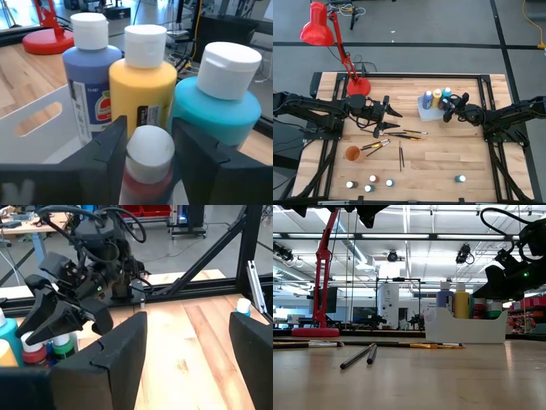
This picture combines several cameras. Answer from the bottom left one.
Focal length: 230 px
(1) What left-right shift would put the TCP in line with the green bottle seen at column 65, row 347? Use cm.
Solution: left 18.9
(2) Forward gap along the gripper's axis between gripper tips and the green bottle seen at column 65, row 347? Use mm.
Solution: 234
